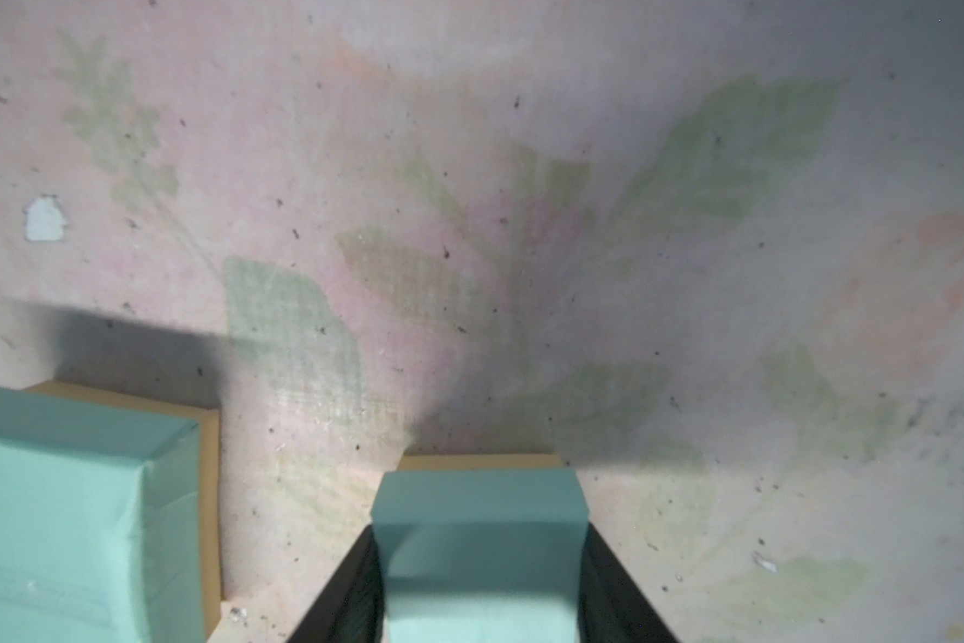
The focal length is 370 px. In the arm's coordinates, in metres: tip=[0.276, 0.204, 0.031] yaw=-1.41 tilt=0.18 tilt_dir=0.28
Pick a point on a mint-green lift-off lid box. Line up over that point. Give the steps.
Mint-green lift-off lid box: at (71, 526)
Spot straight below the gripper: (472, 537)
Error right in the image ≈ -0.093 m
Error up in the image ≈ 0.010 m
Image right, in the arm's axes = (cos(yaw), sin(yaw)) = (cos(-1.41), sin(-1.41)) = (0.160, -0.987)
Image up, in the arm's axes = (-sin(yaw), cos(yaw)) = (0.987, 0.160)
Move = error right · image right + error up · image up = -0.093 · (0.160, -0.987) + 0.010 · (0.987, 0.160) = (-0.005, 0.093) m
New position = tip + move = (0.276, 0.204) + (-0.005, 0.093) = (0.271, 0.297) m
Length of the move = √((-0.005)² + 0.093²) = 0.093 m
Already lined up (within 0.02 m)? 0.093 ≥ 0.02, so no
